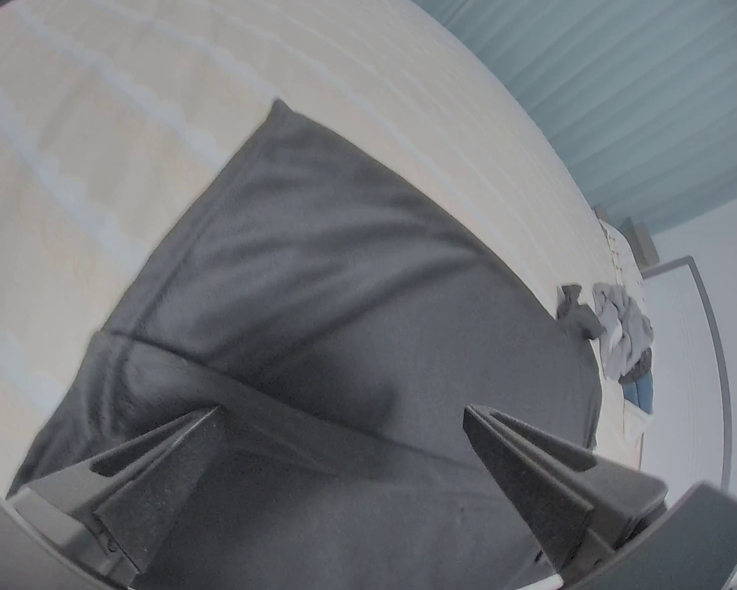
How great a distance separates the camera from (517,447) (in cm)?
6.6

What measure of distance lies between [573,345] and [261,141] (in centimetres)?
44.5

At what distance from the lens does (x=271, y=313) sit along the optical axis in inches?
4.57

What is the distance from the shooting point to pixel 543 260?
34.6 cm

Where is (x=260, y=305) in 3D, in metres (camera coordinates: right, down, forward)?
(-0.050, 0.005, 0.114)

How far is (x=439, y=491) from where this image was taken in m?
0.14

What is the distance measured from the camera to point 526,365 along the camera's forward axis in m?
0.23

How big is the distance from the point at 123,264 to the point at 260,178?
0.09 m

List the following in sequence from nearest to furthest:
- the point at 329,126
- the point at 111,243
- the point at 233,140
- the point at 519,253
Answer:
the point at 111,243 < the point at 233,140 < the point at 329,126 < the point at 519,253

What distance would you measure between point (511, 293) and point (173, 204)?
10.99 inches

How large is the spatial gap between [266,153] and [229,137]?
0.03 m

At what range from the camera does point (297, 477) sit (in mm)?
100

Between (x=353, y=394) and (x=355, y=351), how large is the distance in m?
0.02

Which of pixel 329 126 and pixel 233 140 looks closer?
pixel 233 140

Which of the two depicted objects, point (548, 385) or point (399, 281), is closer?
point (399, 281)

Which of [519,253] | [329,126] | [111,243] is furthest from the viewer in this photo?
[519,253]

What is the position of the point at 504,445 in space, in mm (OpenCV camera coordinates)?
(43, 46, 70)

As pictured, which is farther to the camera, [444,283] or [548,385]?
[548,385]

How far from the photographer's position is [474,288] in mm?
207

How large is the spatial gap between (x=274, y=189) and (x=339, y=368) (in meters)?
0.10

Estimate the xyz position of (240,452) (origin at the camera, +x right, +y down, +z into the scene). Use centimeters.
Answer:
(-5.2, 6.7, 9.1)

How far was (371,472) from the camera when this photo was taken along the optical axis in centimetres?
12.0

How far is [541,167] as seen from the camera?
1.799ft
